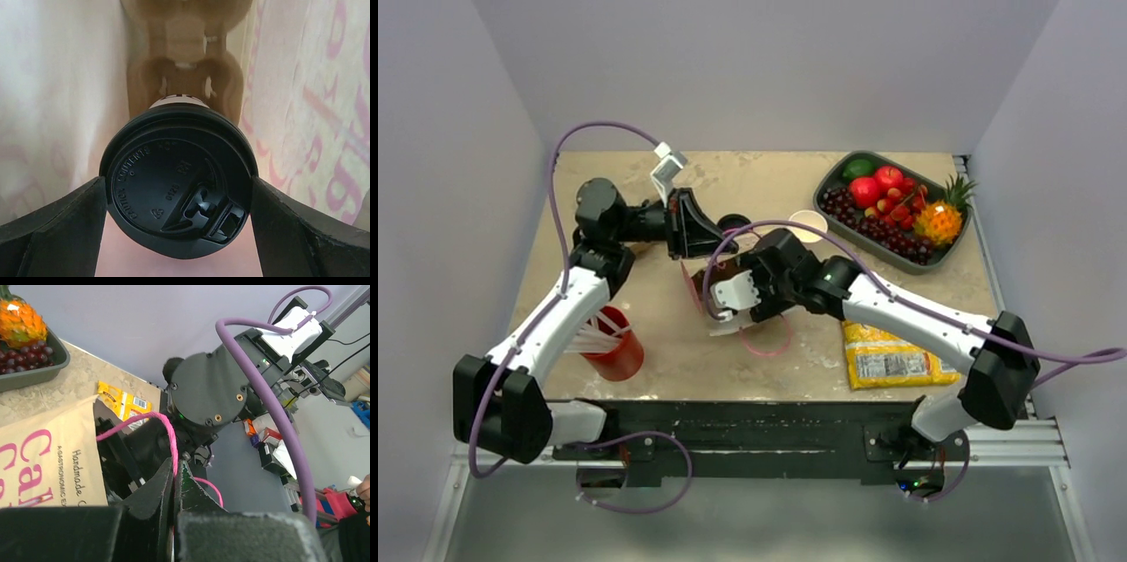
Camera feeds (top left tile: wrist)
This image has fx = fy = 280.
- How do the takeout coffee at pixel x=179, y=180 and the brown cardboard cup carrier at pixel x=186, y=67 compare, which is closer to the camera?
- the takeout coffee
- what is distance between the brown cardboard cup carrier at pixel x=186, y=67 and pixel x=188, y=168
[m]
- 0.124m
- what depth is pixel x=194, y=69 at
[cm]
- 24.0cm
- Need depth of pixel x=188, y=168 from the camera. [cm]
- 14.1cm
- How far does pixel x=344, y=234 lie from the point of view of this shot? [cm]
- 7.1cm
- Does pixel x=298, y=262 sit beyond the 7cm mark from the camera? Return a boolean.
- true
